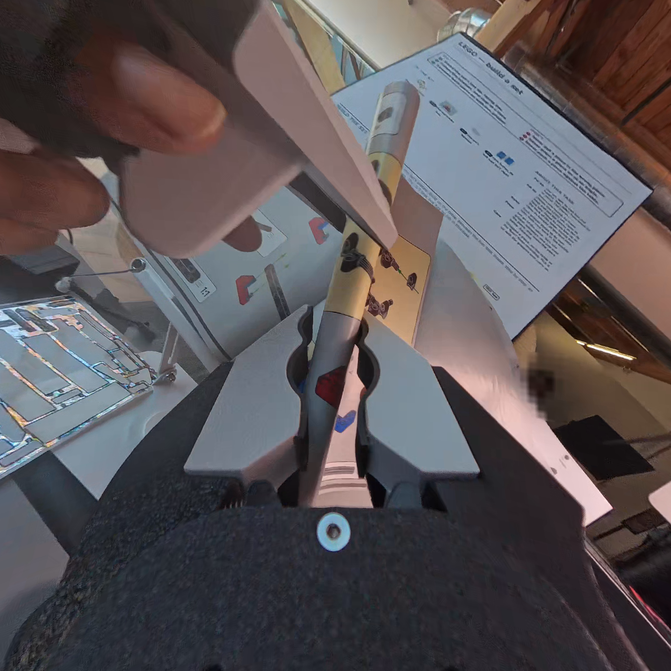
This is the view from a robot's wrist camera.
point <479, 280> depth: 24.0 cm
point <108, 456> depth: 26.1 cm
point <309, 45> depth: 399.1 cm
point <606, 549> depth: 205.3 cm
